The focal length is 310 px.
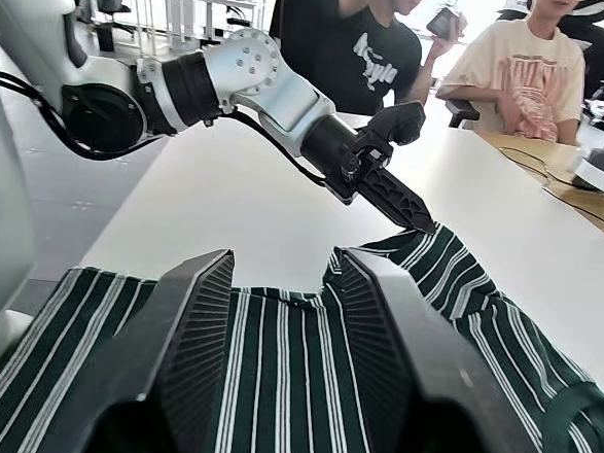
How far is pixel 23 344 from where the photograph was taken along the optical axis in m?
0.21

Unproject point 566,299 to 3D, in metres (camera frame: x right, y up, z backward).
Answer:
(0.287, -0.079, -0.343)

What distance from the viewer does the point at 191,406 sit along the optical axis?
6.2cm

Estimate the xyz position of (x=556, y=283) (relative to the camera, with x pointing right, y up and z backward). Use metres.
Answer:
(0.290, -0.066, -0.363)

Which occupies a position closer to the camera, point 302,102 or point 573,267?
point 302,102

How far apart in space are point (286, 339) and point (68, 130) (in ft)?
0.88

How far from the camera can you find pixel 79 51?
0.884 ft

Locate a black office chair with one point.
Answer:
(290,3)

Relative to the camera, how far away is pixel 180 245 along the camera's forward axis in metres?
0.32

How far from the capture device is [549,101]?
1.14 m

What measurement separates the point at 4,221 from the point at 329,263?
10.01 inches

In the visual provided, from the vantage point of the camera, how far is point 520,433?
47mm

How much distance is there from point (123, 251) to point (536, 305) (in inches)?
16.50

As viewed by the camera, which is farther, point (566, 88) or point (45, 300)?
point (566, 88)

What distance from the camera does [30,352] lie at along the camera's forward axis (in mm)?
204

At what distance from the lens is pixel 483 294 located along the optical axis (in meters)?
0.30

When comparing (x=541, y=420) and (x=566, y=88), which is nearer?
(x=541, y=420)

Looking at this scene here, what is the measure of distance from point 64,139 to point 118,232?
97 millimetres
